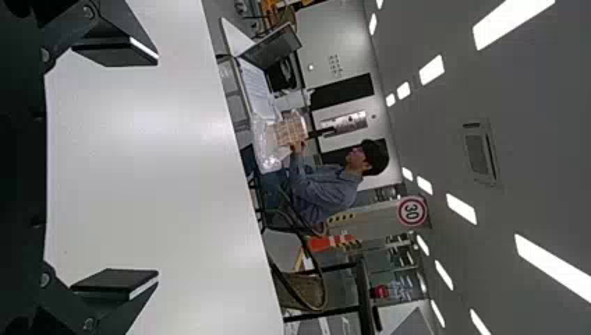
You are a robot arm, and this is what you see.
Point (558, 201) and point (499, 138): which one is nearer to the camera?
point (558, 201)
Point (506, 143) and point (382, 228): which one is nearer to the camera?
point (506, 143)
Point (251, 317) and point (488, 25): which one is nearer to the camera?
point (251, 317)
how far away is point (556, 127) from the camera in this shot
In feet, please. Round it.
8ft
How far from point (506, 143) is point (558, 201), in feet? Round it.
3ft
